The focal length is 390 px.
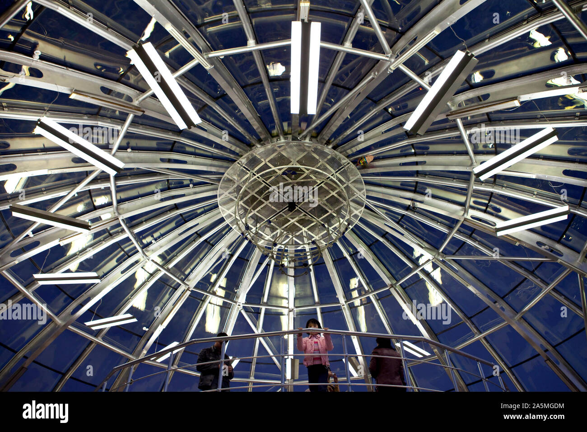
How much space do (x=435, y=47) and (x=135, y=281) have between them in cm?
1986

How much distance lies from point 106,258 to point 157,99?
1126 cm

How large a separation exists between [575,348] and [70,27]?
27.0 m

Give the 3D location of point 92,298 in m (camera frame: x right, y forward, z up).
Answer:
(-11.09, 21.59, -4.55)

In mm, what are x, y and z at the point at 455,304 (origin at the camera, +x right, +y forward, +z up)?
(9623, 23172, -5260)

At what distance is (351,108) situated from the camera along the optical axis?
49.2 feet

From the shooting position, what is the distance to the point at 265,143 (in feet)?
56.7

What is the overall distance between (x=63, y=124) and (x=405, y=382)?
1600 centimetres

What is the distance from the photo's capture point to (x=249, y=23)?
40.4 ft

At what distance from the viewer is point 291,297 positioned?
25641 millimetres

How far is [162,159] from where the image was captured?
59.5ft

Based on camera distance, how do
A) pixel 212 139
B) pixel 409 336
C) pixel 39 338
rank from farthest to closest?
1. pixel 39 338
2. pixel 212 139
3. pixel 409 336

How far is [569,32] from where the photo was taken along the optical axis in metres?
11.9

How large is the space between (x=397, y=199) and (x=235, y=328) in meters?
14.2

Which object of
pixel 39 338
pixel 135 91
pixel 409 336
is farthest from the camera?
pixel 39 338

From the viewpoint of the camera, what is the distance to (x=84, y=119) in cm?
1485

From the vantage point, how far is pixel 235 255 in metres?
24.0

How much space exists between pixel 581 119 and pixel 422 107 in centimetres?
749

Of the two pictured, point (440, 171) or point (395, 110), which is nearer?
point (395, 110)

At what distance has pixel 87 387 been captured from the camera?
23.9 meters

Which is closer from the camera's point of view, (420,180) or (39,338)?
(420,180)

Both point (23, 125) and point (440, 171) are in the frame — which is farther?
point (440, 171)

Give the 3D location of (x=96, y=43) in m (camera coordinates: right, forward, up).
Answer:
(-6.31, 12.55, 5.54)
